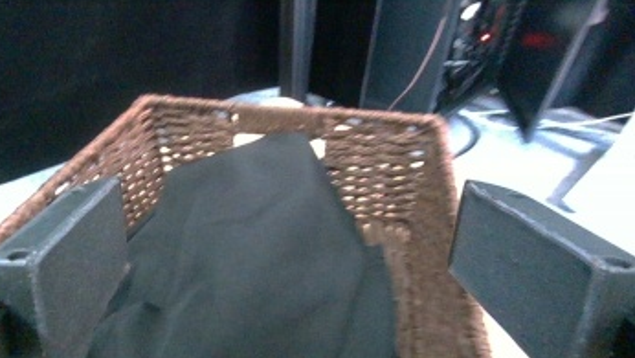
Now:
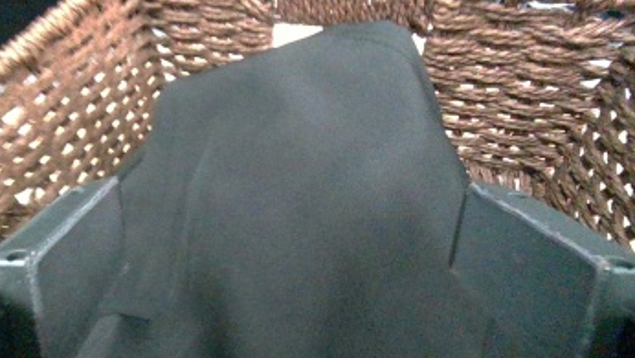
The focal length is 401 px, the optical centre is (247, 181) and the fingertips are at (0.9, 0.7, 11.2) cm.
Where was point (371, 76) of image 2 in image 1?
[287, 162]
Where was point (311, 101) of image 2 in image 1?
[253, 176]
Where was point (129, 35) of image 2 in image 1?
[145, 141]
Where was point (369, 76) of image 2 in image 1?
[286, 162]
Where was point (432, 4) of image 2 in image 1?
[321, 123]
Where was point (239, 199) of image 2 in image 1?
[213, 230]
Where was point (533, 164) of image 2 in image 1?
[405, 216]
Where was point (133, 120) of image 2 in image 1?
[143, 195]
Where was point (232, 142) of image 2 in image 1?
[208, 201]
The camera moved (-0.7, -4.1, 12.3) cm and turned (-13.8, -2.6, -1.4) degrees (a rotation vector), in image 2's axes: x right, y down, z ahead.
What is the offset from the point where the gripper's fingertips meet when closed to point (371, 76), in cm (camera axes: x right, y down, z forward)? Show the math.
Match in image 1: (287, 162)
Lens distortion: small
Without the rotation = (287, 162) rotated by (13.8, 2.6, 1.4) degrees = (309, 63)
Parallax in x = 309 - 371 = -62 px
Pixels from centre = 309 - 247 = 62 px
Depth = (focal length * move right - pixels from centre * move ahead) / parallax = (401 * (-0.7) - 62 * 12.3) / (-62) = (-280.7 - 762.6) / (-62) = -1043.3 / (-62) = 16.8 cm
Right of the camera = (x - centre x) * depth / focal length = (371 - 247) * 16.8 / 401 = 5.2 cm
Down from the camera = (y - centre y) * depth / focal length = (76 - 181) * 16.8 / 401 = -4.4 cm
From the fingertips = (right, down, depth) - fingertips = (5.2, -4.4, 16.8) - (0.9, 0.7, 11.2) = (4.3, -5.1, 5.6) cm
Between the fingers? no
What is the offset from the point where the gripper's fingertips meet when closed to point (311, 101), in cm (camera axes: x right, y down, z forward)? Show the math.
Match in image 1: (253, 176)
Lens distortion: small
Without the rotation = (253, 176) rotated by (13.8, 2.6, 1.4) degrees = (273, 77)
Parallax in x = 273 - 311 = -38 px
Pixels from centre = 273 - 247 = 26 px
Depth = (focal length * move right - pixels from centre * move ahead) / parallax = (401 * (-0.7) - 26 * 12.3) / (-38) = (-280.7 - 319.8) / (-38) = -600.5 / (-38) = 15.8 cm
Right of the camera = (x - centre x) * depth / focal length = (311 - 247) * 15.8 / 401 = 2.5 cm
Down from the camera = (y - centre y) * depth / focal length = (101 - 181) * 15.8 / 401 = -3.2 cm
From the fingertips = (right, down, depth) - fingertips = (2.5, -3.2, 15.8) - (0.9, 0.7, 11.2) = (1.6, -3.9, 4.6) cm
Between the fingers? no
